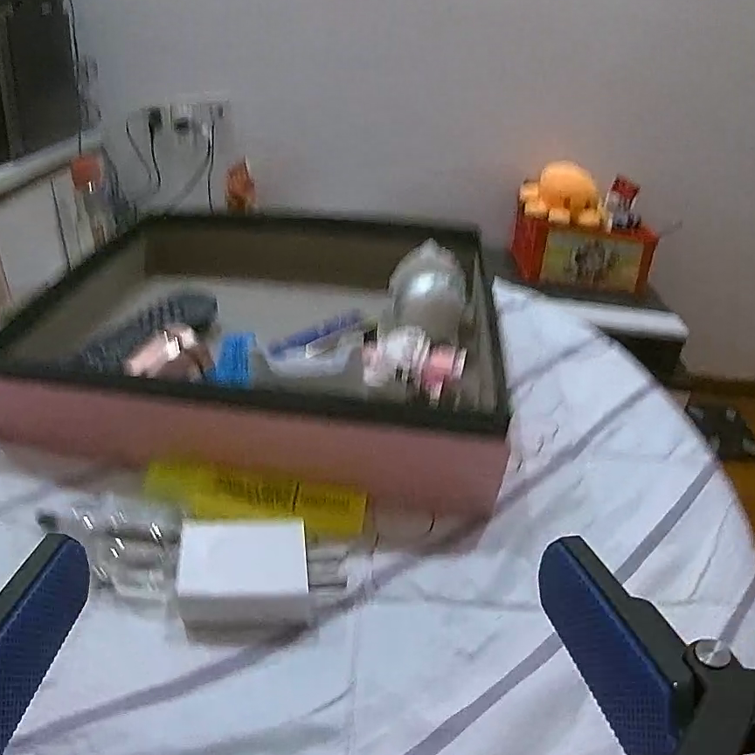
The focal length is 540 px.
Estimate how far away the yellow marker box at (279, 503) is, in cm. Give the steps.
True size ≈ 9.9 cm
Edges: (145, 481), (364, 517)
Size in pixels = √((364 - 145)² + (517 - 481)²) = 222 px
Distance = focal length · true size / size in pixels = 540 · 9.9 / 222 = 24.1 cm
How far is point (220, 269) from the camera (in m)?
0.427
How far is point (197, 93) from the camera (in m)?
1.175
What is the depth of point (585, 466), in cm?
24.5
